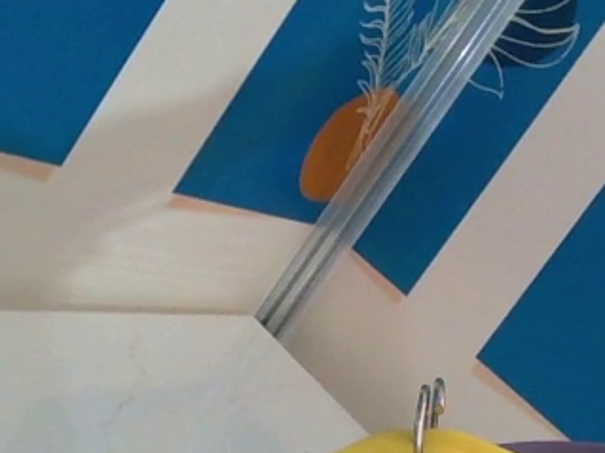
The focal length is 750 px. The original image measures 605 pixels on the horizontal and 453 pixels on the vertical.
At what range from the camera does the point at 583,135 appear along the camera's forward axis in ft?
2.615

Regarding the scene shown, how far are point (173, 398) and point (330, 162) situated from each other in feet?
1.082

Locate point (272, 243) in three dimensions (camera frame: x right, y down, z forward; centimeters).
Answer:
(-3.3, 1.9, 88.6)

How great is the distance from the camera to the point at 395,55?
2.691ft

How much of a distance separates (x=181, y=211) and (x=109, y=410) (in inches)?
8.26

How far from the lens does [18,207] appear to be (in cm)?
61.0

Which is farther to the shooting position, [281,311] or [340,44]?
[281,311]

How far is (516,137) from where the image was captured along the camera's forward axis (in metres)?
0.838

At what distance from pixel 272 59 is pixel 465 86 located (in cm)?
29.1

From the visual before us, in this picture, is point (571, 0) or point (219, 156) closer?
point (219, 156)

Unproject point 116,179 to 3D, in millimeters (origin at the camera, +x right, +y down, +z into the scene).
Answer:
(-155, -41, 661)

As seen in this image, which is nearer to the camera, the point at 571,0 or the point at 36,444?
the point at 36,444

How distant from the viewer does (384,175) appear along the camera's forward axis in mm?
908

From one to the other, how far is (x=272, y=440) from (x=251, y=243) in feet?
0.786

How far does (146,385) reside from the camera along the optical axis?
0.664 m

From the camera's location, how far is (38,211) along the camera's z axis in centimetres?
62.6

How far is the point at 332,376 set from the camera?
0.927m

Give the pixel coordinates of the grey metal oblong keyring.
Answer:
(425, 406)
